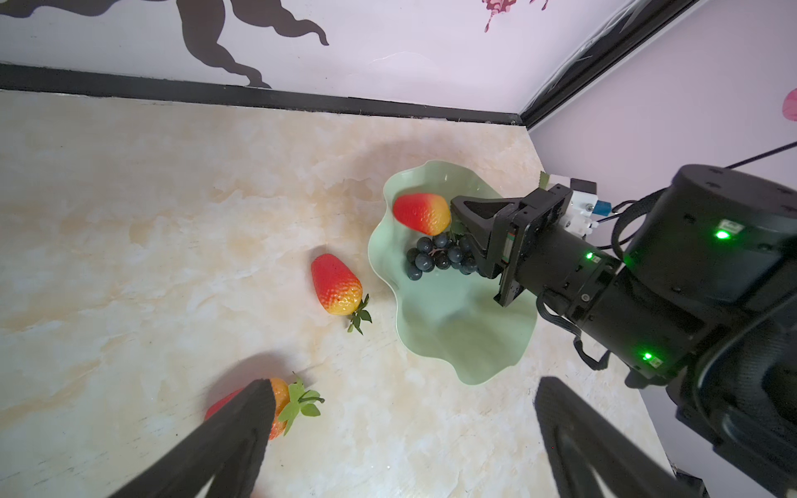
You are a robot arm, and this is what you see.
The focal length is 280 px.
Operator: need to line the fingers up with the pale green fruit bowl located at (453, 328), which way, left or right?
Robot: Easy: right.
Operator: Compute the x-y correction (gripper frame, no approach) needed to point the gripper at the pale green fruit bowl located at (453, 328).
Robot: The gripper should go 2.5 in right and 5.9 in down.
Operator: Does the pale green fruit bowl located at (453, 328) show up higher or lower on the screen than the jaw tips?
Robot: The pale green fruit bowl located at (453, 328) is higher in the picture.
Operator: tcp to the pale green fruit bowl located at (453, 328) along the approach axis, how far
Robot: It's 7.4 in.
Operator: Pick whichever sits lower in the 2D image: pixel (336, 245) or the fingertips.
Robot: The fingertips are lower in the 2D image.
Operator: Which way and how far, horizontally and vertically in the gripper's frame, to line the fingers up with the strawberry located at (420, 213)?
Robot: To center the strawberry located at (420, 213) on the tool axis, the gripper moves 0.9 in right and 0.8 in down.
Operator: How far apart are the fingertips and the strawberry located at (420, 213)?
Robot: I'd put it at 8.2 in.
